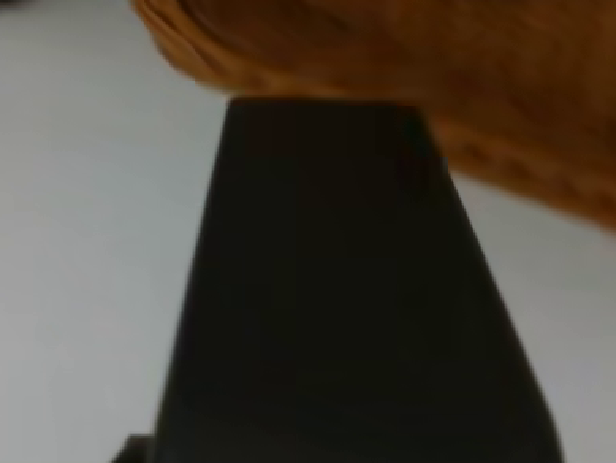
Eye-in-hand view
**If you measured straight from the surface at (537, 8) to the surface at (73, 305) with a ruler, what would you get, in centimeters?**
about 19.6 cm

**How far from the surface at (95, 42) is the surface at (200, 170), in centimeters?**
about 6.2 cm

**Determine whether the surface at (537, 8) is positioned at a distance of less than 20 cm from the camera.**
no

